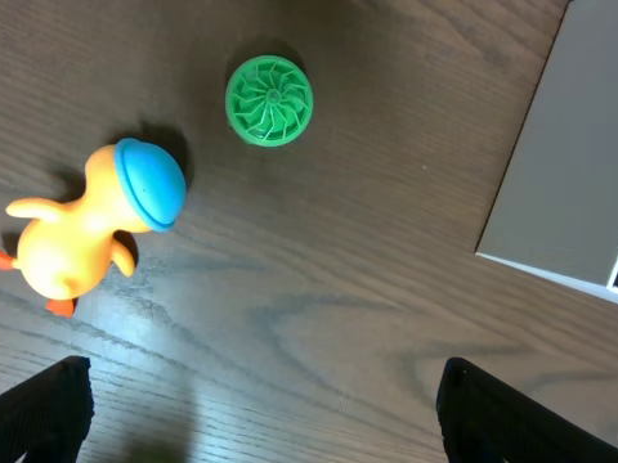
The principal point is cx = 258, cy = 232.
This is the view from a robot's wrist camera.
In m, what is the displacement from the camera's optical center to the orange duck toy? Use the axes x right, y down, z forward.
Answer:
(-0.065, -0.016, 0.213)
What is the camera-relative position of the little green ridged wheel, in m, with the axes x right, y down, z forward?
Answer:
(0.006, -0.078, 0.238)
